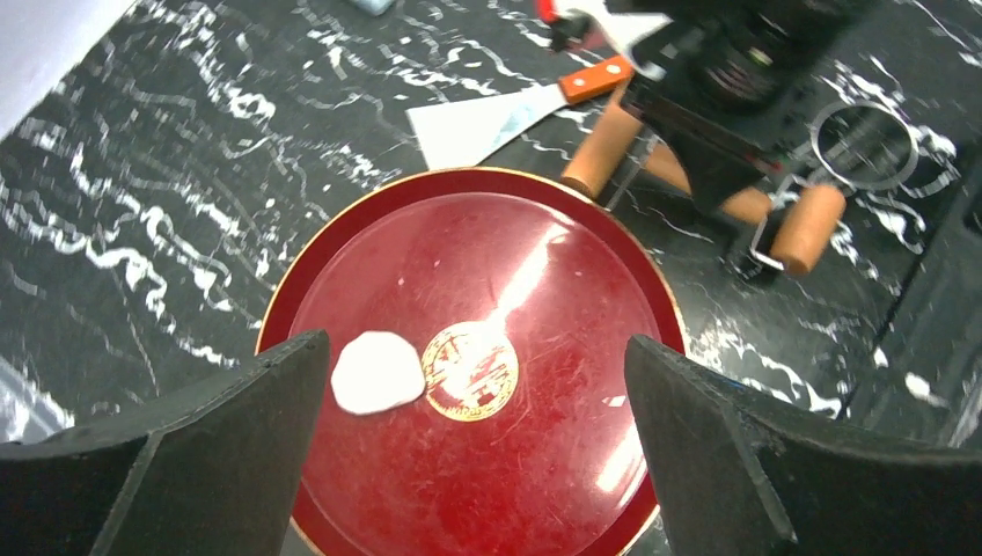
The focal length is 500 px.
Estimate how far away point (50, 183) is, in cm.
43.3
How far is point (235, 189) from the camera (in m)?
0.42
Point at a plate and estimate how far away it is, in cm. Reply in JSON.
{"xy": [521, 487], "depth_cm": 34.0}
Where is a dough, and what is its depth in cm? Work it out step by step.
Location: (376, 372)
Opposite edges: (365, 333), (384, 410)
Apparent span = √((384 - 365)² + (410 - 333)²) = 79 px
True span ≈ 5.8 cm
Depth = focal length · true span / apparent span = 500 · 5.8 / 79 = 36.7 cm
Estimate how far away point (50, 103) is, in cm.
45.6
